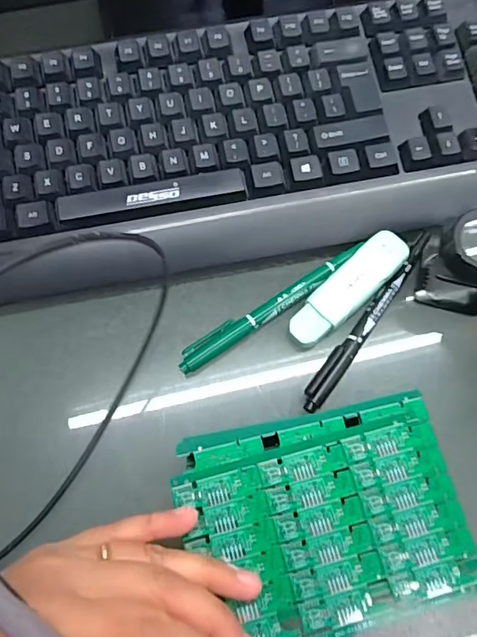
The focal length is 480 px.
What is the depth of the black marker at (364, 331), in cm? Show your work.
Edges: (429, 235), (304, 411)
Real size across the view ≈ 13.0 cm
Size in pixels = √((429 − 304)² + (411 − 235)²) = 216 px
Depth = focal length × real size / size in pixels = 480 × 13.0 / 216 = 28.9 cm
